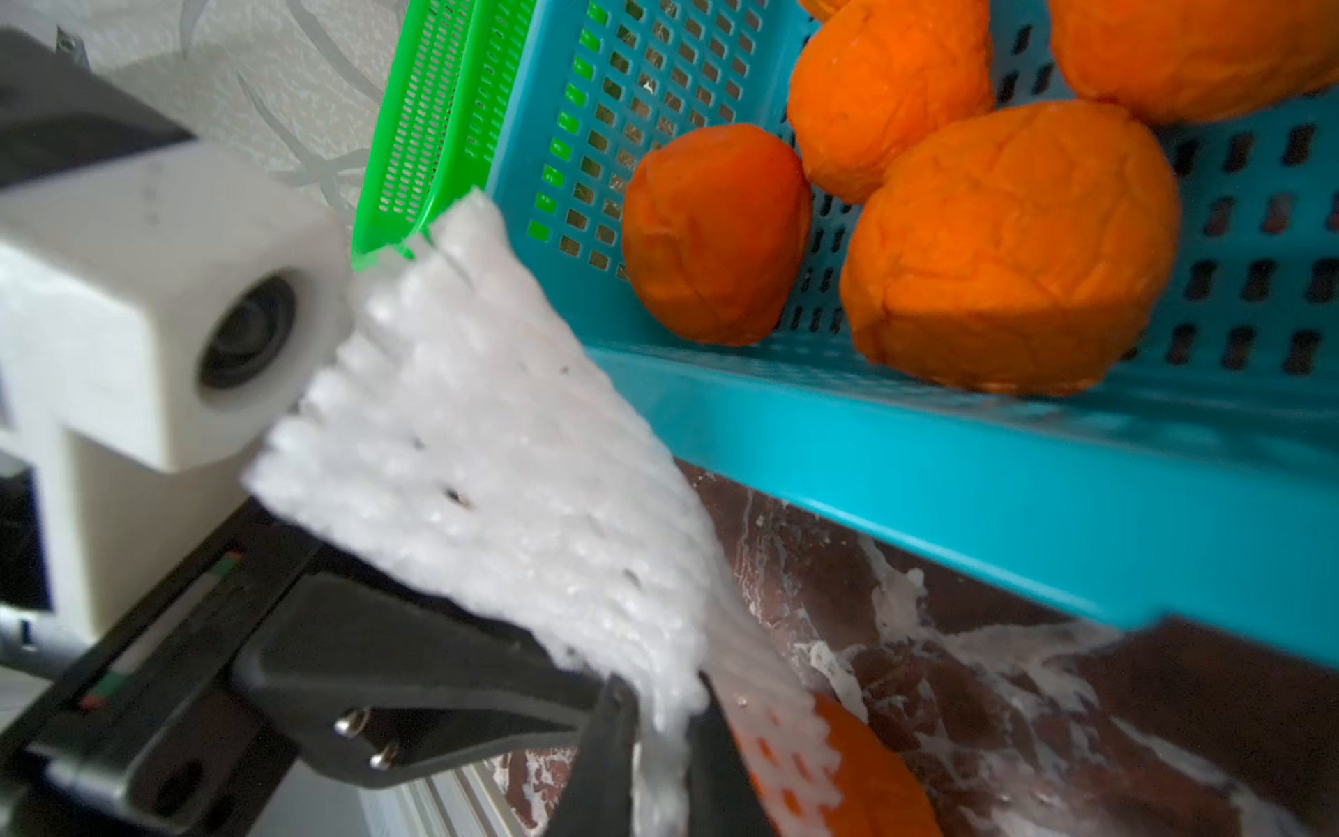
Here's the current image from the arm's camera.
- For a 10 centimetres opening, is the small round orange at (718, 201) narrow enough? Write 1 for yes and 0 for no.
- 1
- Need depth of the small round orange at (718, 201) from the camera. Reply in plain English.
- The small round orange at (718, 201) sits 15.1 centimetres from the camera.
